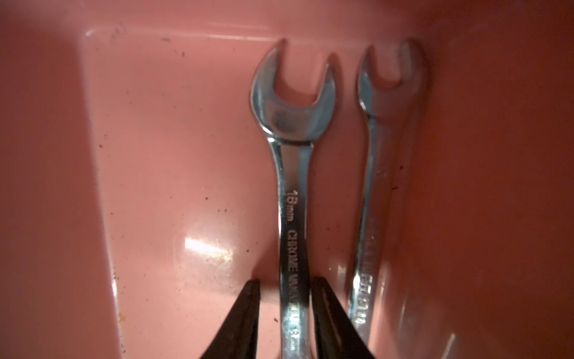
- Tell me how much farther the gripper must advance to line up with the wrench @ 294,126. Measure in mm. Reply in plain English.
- Projected onto the approach axis, the distance from the fingertips to the wrench @ 294,126 comes to 22 mm.
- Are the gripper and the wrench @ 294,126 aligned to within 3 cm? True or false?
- False.
